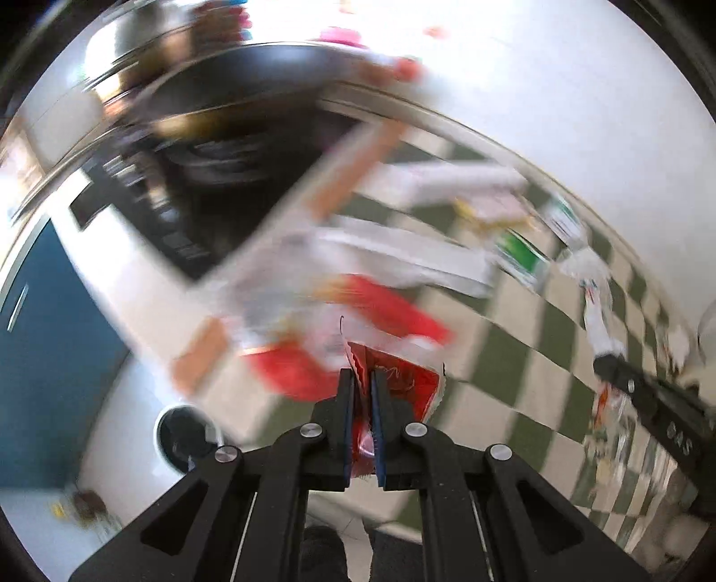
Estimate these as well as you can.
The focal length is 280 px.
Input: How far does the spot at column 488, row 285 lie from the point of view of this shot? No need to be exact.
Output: About 13 in
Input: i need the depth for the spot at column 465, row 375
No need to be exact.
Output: About 11 in
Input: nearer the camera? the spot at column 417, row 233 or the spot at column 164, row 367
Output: The spot at column 164, row 367
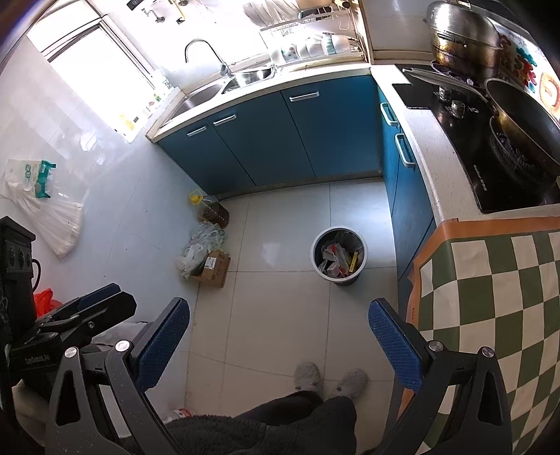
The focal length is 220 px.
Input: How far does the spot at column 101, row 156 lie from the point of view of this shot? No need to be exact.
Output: About 29 in
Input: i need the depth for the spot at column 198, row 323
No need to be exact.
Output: About 48 in
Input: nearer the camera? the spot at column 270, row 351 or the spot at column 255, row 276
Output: The spot at column 270, row 351
